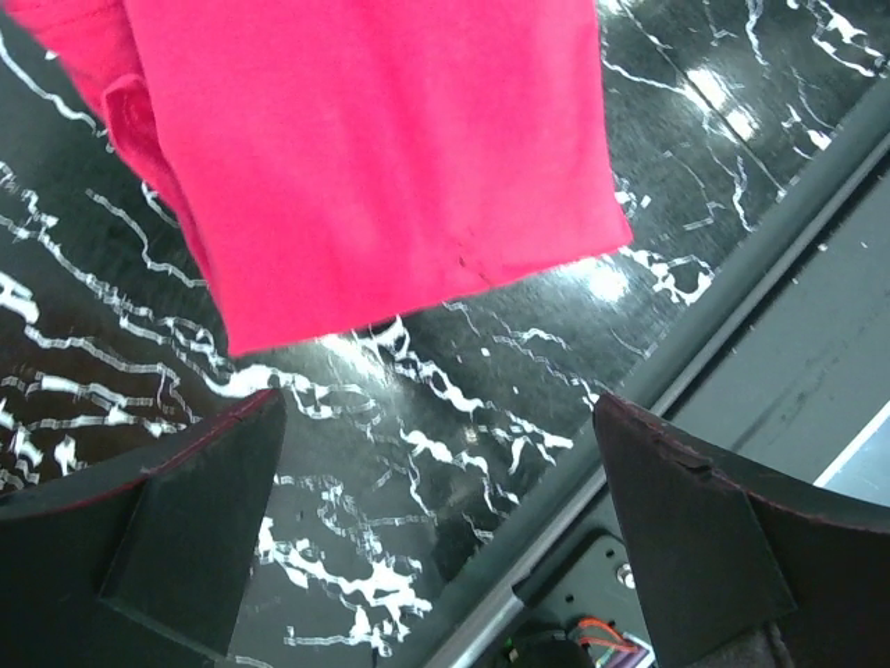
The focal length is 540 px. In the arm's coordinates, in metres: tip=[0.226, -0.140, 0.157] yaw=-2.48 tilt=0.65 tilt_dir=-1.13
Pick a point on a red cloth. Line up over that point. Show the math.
Red cloth: pixel (363, 160)
Going straight down, the gripper lands at: (397, 312)
Offset right in the picture ≈ -0.017 m
Offset up in the picture ≈ 0.076 m
Picture right, in the arm's axes = (cos(yaw), sin(yaw)) = (cos(-2.48), sin(-2.48)) = (-0.789, -0.614)
Picture up, in the arm's axes = (-sin(yaw), cos(yaw)) = (0.614, -0.789)
Move = offset right * picture right + offset up * picture up = -0.017 * (-0.789, -0.614) + 0.076 * (0.614, -0.789) = (0.060, -0.050) m
Target = tip + move = (0.226, -0.140) + (0.060, -0.050) = (0.286, -0.190) m
Distance to move = sqrt(0.060^2 + (-0.050)^2) = 0.078 m
Lined up to begin with (within 0.02 m)? 0.078 >= 0.02, so no
